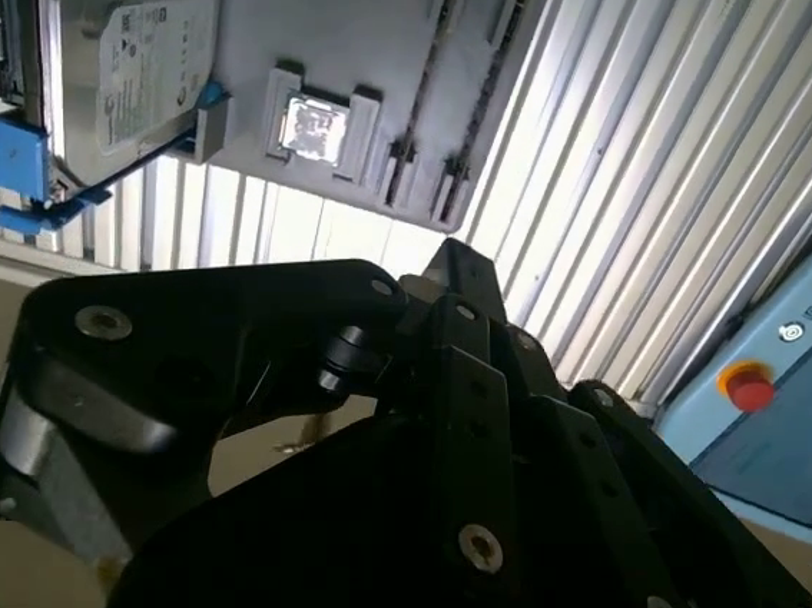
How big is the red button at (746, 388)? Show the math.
True size ≈ 3.1 cm
Opposite edges: (733, 374), (765, 407)
Size in pixels = sqrt((765 - 733)^2 + (407 - 374)^2) = 46 px
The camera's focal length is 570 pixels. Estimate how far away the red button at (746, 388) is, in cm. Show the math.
Distance = focal length * true size / size in pixels = 570 * 3.1 / 46 = 38.4 cm
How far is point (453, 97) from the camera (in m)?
0.336
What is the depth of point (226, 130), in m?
0.348
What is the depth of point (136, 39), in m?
0.237
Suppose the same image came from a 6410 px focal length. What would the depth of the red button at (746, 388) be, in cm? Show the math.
Distance = focal length * true size / size in pixels = 6410 * 3.1 / 46 = 432.0 cm
